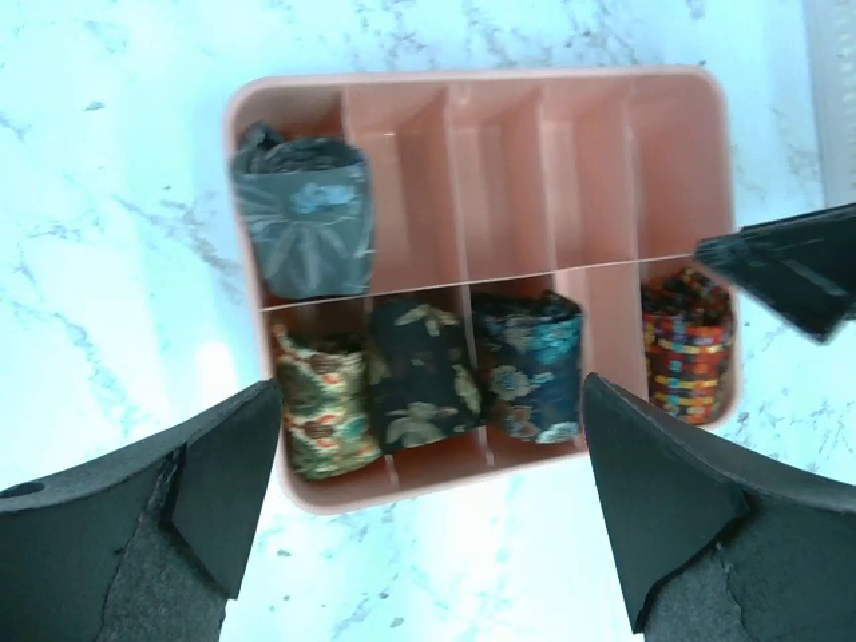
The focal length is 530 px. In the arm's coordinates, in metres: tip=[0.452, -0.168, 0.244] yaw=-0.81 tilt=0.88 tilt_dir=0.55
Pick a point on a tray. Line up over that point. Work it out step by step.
Tray: pixel (468, 79)
Where the gripper would land: (372, 351)
Error right in the picture ≈ 0.055 m
Error up in the picture ≈ 0.149 m
Picture right, in the arm's axes = (cos(yaw), sin(yaw)) = (cos(-0.81), sin(-0.81)) = (0.689, -0.724)
Picture up, in the arm's axes = (-sin(yaw), cos(yaw)) = (0.724, 0.689)
Move = error right × picture right + error up × picture up = 0.055 × (0.689, -0.724) + 0.149 × (0.724, 0.689) = (0.146, 0.063) m
Goal = tip + move = (0.452, -0.168) + (0.146, 0.063) = (0.598, -0.105) m
Length of the move = √(0.146² + 0.063²) = 0.159 m
Lined up to begin with (within 0.02 m)? 0.159 ≥ 0.02, so no
